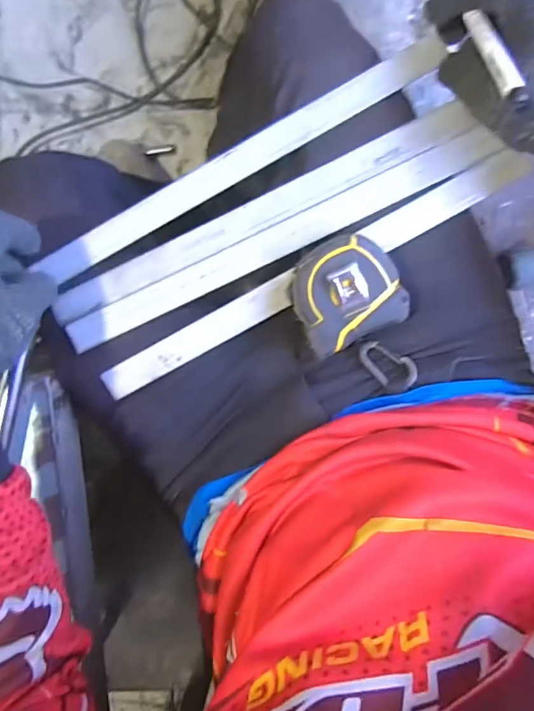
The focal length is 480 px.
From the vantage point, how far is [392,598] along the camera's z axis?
25.2 cm

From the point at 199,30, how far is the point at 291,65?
2.052ft

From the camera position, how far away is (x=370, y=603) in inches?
9.99

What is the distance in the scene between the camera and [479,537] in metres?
0.253

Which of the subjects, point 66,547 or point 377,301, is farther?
point 66,547

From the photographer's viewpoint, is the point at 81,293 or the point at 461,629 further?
the point at 81,293

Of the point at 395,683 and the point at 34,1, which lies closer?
the point at 395,683

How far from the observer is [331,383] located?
1.196ft

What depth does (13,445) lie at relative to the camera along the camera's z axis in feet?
1.291

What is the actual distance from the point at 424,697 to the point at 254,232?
1.019 feet

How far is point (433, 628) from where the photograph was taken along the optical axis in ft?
0.777

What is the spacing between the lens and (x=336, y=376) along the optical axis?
1.213 feet

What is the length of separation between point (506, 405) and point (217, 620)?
262 millimetres

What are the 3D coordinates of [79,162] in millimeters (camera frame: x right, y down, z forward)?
(-178, -185, 454)

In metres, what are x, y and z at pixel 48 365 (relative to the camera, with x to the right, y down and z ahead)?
(-0.183, 0.008, 0.399)

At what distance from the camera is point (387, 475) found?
28.8 centimetres

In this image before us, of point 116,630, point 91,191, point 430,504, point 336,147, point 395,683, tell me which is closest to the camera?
point 395,683

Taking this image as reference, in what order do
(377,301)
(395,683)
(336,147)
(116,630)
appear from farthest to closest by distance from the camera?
1. (116,630)
2. (336,147)
3. (377,301)
4. (395,683)

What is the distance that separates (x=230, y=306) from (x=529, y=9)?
0.901 ft

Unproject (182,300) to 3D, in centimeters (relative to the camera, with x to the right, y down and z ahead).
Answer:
(-6.9, -4.5, 38.6)

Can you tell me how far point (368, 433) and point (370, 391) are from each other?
5.0 cm

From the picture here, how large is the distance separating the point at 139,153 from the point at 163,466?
0.649 metres

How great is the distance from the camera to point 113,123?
34.71 inches
